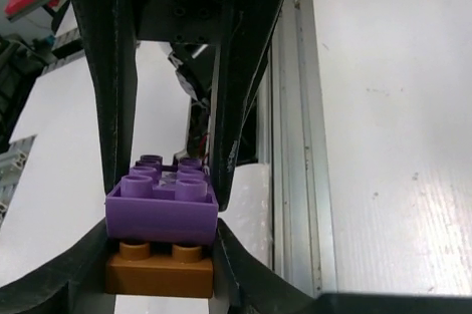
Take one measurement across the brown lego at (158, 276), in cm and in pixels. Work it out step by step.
True span ≈ 1.2 cm
Endpoints: (158, 295), (160, 253)
Span in pixels = √((160 - 158)² + (295 - 253)²) = 42 px
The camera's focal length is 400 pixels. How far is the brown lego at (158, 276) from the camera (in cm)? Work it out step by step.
Distance = focal length × true span / span in pixels = 400 × 1.2 / 42 = 11.4 cm
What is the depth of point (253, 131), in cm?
53.0
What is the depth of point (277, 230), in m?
0.44
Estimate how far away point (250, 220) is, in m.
0.45
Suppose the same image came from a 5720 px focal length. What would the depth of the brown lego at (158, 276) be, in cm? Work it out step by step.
Distance = focal length × true span / span in pixels = 5720 × 1.2 / 42 = 163.4 cm
